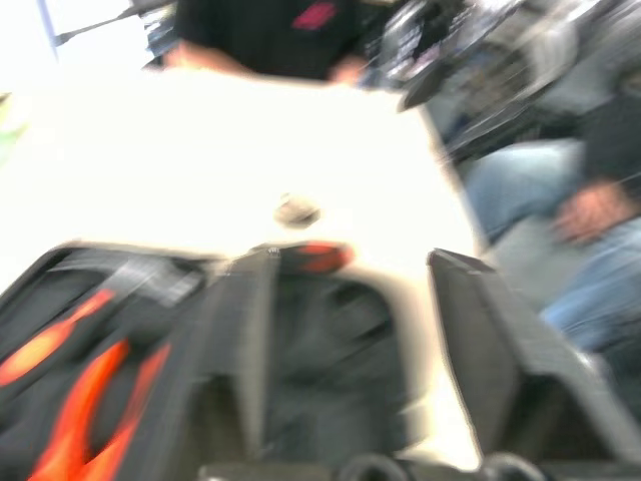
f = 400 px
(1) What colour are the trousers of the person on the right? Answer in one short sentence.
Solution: The trousers are blue.
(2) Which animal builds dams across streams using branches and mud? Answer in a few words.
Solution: The beaver
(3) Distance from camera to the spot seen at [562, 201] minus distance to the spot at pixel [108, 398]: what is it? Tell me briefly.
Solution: Approximately 0.74 meters.
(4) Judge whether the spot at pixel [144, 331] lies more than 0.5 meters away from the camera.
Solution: nope
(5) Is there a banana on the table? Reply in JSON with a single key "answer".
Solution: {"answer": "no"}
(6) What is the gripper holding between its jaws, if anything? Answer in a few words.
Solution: Nothing clearly held
